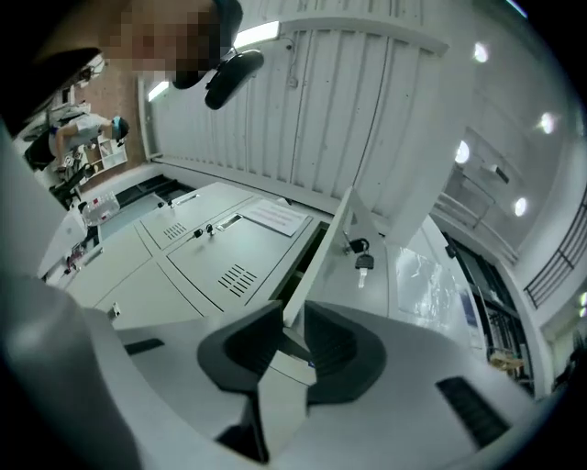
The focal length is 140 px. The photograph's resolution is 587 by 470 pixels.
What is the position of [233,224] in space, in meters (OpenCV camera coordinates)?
(-0.187, -0.026, 0.409)

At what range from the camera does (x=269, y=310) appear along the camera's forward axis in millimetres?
86

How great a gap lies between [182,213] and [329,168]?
135.1cm

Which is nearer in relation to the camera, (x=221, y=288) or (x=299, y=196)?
(x=221, y=288)

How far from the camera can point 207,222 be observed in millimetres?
403

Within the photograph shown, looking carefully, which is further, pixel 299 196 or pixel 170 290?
pixel 299 196

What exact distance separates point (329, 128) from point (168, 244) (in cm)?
148.8

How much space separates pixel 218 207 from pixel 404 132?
1505 mm

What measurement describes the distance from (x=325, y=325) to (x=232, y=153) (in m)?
2.238

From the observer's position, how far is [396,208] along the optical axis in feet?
3.614

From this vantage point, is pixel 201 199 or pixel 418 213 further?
pixel 418 213

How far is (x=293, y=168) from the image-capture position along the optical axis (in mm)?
1515

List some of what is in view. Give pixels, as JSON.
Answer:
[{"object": "key", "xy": [360, 259]}, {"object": "door", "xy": [343, 240]}]

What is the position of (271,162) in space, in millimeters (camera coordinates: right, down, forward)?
(-277, -870, 1598)

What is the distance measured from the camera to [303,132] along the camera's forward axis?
1.244 metres

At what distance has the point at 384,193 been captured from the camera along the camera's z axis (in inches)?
46.64

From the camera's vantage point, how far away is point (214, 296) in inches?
9.15

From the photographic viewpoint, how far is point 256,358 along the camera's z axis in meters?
0.069
